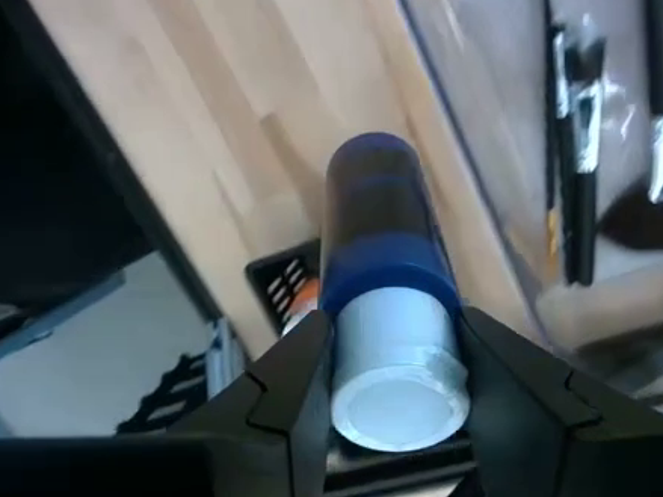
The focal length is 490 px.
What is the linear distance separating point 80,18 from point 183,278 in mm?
178

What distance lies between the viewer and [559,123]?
261 mm

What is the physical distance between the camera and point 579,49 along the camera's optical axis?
0.245 meters

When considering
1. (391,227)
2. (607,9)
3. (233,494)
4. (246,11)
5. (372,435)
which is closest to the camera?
(233,494)

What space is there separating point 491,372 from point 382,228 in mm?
44

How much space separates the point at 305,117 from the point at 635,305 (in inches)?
9.20

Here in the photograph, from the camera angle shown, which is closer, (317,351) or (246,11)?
(317,351)

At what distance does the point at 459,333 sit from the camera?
0.104 metres

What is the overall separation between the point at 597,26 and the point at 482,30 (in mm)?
57

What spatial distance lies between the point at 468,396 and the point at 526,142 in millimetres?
219

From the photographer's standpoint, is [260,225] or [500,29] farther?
[260,225]

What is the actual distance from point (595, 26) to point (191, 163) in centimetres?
24.9

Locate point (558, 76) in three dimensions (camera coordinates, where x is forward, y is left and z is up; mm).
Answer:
(253, -119, 90)

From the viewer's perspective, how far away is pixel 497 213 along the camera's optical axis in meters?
0.295

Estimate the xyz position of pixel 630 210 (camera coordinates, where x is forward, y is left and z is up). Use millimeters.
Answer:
(266, -167, 21)

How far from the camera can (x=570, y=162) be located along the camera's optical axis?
0.868ft

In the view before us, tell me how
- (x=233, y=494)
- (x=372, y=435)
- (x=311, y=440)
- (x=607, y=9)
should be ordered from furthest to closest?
(x=607, y=9) → (x=372, y=435) → (x=311, y=440) → (x=233, y=494)

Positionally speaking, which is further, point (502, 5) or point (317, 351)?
point (502, 5)

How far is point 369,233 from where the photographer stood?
0.117 meters

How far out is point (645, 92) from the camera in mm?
249

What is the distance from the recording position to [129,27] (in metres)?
0.305

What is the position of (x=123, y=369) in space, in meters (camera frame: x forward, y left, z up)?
(1.336, 0.550, -0.320)

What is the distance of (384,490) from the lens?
36.8cm
